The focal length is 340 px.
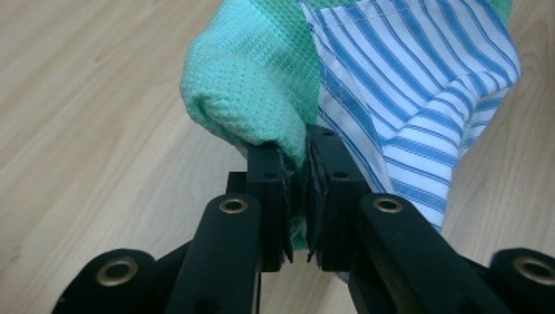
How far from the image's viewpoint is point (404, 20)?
0.130 meters

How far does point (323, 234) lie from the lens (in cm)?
8.2

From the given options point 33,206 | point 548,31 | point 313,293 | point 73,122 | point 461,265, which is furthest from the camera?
point 548,31

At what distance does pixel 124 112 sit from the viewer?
247mm

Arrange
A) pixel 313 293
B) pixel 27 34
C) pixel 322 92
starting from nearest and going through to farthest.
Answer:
pixel 322 92 < pixel 313 293 < pixel 27 34

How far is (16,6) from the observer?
304mm

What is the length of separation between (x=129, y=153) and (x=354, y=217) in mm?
198

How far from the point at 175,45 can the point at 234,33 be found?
0.178 m

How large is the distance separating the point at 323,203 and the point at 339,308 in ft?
0.414

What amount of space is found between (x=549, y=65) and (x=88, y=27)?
37.0cm

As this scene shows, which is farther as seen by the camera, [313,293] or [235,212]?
[313,293]

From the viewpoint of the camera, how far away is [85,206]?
21.5cm

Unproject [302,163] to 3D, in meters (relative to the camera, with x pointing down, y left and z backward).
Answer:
(0.002, -0.007, -0.101)

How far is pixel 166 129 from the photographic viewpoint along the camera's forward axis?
23.9cm

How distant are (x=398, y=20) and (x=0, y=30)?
34.1cm

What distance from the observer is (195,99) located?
0.097 m

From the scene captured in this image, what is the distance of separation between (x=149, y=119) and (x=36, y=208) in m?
0.094

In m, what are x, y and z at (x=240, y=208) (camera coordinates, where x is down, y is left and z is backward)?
(0.011, 0.008, -0.074)

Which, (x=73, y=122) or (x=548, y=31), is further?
(x=548, y=31)

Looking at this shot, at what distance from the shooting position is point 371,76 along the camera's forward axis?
129 millimetres

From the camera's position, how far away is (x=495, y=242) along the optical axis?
196mm

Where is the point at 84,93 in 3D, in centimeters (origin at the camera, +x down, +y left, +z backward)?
(-4.9, 15.1, -25.6)
